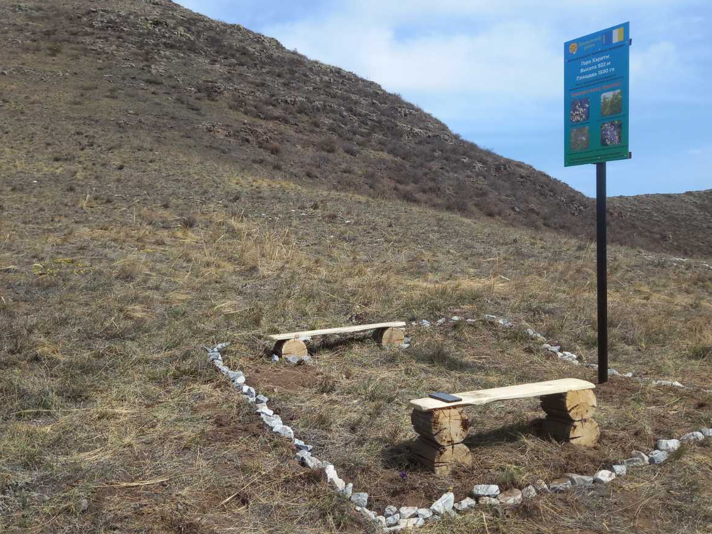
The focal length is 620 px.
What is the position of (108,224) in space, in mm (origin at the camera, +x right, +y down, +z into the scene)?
(-4637, -806, 11556)

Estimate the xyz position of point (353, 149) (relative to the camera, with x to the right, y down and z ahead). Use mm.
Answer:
(-113, -4803, 24966)

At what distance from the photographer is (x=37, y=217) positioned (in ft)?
37.7

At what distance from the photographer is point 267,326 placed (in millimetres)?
7413

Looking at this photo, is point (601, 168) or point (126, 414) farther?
point (601, 168)

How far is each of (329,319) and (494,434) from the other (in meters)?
3.41

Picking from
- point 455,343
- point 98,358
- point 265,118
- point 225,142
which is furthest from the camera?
point 265,118

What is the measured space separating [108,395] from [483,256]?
9.13 m

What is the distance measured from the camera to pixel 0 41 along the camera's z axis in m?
27.1

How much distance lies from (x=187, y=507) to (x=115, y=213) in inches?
391

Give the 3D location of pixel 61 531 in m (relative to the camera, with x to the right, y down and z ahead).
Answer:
(-1.59, 1.42, 3.38)

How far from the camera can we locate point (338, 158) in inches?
917

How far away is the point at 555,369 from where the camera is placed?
6646 millimetres

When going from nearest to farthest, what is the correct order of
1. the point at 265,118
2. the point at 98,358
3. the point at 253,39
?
the point at 98,358 < the point at 265,118 < the point at 253,39

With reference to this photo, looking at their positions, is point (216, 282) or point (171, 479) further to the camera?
point (216, 282)

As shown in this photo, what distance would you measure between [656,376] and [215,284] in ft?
19.2

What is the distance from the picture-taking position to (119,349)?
246 inches

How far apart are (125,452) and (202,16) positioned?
122 ft

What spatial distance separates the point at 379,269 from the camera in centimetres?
1061

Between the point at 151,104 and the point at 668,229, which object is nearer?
the point at 151,104

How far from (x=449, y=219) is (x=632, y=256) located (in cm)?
492

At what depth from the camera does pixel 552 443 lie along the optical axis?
4.77 metres

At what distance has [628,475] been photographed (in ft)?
14.1
